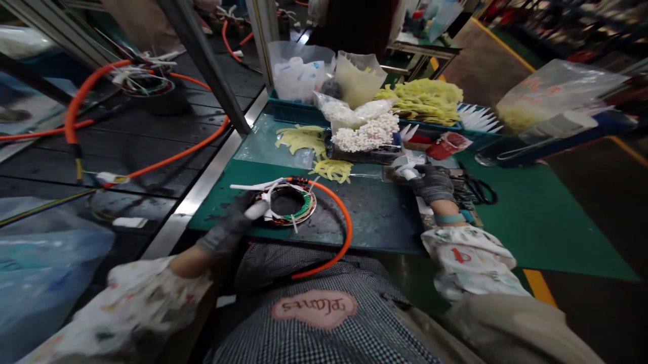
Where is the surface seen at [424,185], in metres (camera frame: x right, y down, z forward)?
(0.226, 0.007, 0.349)

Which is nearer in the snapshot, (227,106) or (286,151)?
(227,106)

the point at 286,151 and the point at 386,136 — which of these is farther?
the point at 286,151

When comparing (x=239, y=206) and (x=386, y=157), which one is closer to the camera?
(x=239, y=206)

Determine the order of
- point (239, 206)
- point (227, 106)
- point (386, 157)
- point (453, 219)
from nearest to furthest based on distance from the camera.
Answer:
point (239, 206), point (453, 219), point (227, 106), point (386, 157)

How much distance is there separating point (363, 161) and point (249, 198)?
31.8 centimetres

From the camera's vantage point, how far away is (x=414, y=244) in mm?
354

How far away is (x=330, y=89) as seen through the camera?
396mm

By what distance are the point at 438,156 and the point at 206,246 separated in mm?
643

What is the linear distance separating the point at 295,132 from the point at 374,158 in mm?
256

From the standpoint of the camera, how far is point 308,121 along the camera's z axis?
0.48 metres

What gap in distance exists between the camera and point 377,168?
45.2 centimetres

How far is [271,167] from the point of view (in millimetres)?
418

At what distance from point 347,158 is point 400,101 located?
253 mm

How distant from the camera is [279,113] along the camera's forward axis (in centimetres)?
46.7

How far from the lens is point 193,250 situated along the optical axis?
0.763 ft

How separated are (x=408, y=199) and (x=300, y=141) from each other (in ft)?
1.21

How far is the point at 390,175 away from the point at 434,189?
0.415 ft

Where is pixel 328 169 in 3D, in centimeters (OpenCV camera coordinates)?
(1.9, -4.8, 42.7)

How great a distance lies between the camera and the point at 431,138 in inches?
19.96

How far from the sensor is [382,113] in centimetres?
34.5

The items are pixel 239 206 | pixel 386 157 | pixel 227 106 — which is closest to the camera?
pixel 239 206

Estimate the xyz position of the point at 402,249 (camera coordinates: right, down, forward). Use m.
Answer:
(0.177, 0.192, 0.346)
